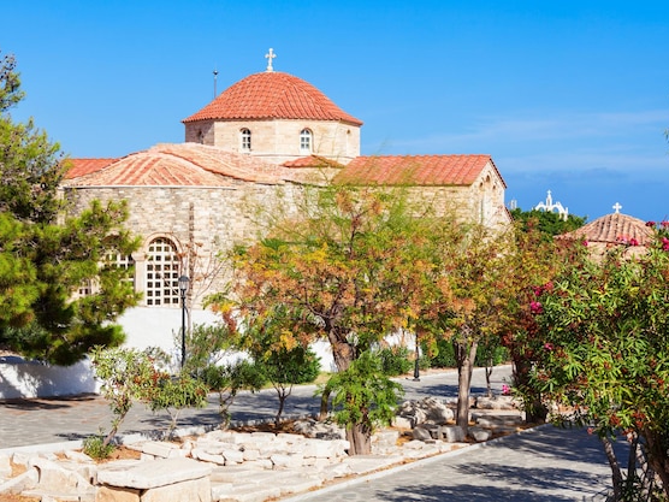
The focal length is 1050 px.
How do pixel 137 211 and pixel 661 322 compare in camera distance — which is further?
pixel 137 211

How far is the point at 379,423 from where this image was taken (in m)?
22.0

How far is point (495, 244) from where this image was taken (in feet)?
72.1

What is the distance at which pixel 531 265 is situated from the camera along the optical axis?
2167 centimetres

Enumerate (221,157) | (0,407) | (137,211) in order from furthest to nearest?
(221,157), (137,211), (0,407)

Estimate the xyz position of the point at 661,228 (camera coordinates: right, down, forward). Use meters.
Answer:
(3.26, -0.23, 10.47)

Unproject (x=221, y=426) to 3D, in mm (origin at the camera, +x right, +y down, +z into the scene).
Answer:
(-2238, 3494, 20898)

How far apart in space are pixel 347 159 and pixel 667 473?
136 ft

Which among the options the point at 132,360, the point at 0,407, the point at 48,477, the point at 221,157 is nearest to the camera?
the point at 48,477

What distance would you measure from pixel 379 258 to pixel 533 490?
5.16 meters

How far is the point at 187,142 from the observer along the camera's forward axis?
5018 centimetres

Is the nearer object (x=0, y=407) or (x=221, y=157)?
(x=0, y=407)

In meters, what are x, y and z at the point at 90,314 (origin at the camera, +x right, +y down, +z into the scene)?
(-5.60, 1.46, 24.14)

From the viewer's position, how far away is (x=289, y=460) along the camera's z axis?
17.1 m

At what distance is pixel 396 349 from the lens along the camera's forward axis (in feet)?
64.8

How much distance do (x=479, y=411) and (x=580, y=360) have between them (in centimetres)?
1787

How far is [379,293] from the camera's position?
1881cm

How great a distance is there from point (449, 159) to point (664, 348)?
38.0 metres

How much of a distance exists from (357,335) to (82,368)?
1015cm

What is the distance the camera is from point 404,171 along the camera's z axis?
4302 centimetres

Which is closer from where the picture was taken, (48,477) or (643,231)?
(48,477)

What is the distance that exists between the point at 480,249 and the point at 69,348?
9752mm

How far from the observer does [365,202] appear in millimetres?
18811
